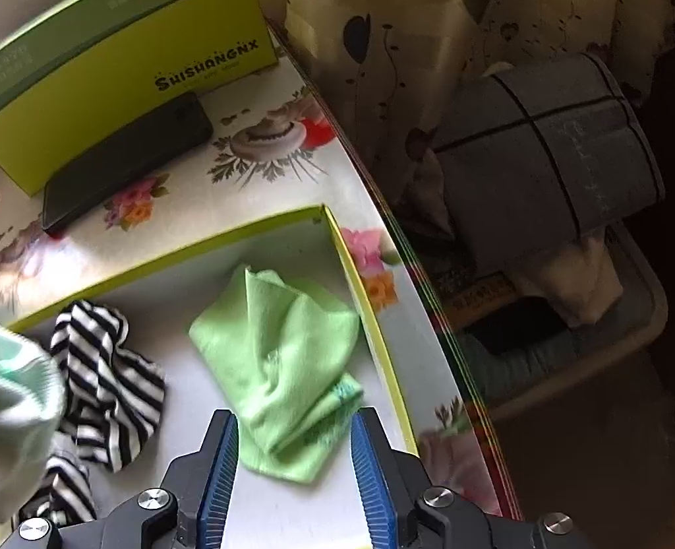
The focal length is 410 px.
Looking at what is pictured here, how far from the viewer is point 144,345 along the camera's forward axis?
0.203m

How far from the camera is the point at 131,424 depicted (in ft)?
0.530

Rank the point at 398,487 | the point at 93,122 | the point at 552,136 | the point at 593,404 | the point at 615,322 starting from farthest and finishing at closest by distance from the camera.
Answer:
1. the point at 593,404
2. the point at 615,322
3. the point at 552,136
4. the point at 93,122
5. the point at 398,487

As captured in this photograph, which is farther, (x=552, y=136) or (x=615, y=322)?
(x=615, y=322)

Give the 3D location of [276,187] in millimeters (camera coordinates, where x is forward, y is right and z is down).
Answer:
(252, -38, -55)

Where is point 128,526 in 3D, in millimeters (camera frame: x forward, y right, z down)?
(59, -39, 48)

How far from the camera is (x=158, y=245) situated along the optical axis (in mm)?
243

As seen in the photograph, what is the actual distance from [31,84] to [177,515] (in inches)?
13.38

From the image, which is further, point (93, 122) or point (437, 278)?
point (437, 278)

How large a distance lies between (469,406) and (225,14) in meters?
0.329

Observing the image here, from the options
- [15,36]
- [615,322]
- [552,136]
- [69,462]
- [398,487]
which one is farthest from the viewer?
[615,322]

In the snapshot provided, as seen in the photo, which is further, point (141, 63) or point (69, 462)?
point (141, 63)

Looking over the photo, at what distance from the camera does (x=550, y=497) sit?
60.3 centimetres

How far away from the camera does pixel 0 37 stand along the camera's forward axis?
28.5 cm

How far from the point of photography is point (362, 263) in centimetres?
20.9

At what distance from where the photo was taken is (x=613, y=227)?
58.0cm

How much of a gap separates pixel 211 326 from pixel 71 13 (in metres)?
0.266

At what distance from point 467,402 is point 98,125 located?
354 mm

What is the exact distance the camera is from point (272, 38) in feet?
1.145

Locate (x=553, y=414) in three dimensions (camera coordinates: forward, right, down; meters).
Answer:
(0.679, 0.430, 0.257)

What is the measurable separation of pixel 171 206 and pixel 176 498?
0.225 meters

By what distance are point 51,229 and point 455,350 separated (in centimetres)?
30.7

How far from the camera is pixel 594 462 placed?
0.619m
